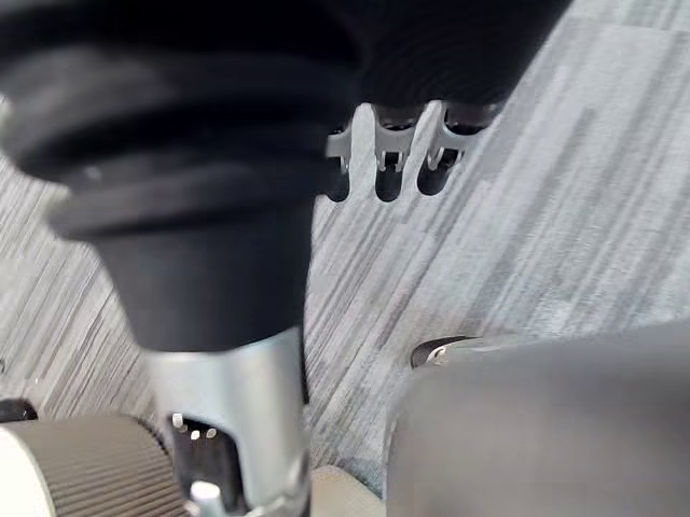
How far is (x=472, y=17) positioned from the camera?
0.206 feet

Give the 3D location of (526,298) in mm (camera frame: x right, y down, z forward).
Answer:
(321, 46, 546)

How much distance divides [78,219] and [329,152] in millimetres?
89

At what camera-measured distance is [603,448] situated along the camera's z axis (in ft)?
0.388

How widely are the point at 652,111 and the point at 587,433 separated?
27.96 inches

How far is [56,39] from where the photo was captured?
0.127ft

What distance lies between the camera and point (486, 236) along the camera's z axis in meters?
0.593

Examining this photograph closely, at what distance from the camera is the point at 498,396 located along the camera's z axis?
0.153m

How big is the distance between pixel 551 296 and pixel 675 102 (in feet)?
1.316

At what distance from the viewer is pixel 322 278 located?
27.32 inches

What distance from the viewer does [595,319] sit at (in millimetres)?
505

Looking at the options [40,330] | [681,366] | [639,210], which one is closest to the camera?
[681,366]

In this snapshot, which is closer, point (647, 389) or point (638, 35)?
point (647, 389)

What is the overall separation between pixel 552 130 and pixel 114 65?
73.8cm

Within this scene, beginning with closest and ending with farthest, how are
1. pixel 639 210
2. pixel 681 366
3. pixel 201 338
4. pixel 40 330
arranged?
pixel 201 338 < pixel 681 366 < pixel 639 210 < pixel 40 330

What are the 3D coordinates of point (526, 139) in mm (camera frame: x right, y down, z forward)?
(357, -248, 608)

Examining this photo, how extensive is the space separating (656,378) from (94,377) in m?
1.106

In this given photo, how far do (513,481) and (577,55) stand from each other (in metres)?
0.796

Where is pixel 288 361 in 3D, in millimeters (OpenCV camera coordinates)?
(-9, 18, 63)

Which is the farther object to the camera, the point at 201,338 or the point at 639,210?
the point at 639,210

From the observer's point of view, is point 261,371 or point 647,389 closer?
point 261,371

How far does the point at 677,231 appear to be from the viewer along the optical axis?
19.49 inches

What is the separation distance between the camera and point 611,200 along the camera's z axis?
539mm
